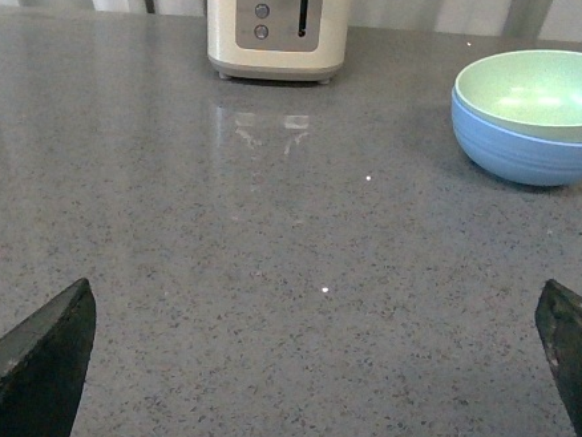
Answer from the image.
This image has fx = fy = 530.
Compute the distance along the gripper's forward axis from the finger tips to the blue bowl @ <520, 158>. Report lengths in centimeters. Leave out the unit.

26.8

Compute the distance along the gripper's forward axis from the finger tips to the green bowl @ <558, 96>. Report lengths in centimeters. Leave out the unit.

35.9

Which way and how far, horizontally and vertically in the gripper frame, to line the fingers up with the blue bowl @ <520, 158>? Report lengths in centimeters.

right by 18.1, then down by 10.6

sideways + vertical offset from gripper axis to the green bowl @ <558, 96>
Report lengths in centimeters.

right by 25.1, then down by 9.1

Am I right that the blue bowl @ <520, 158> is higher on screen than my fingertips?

yes

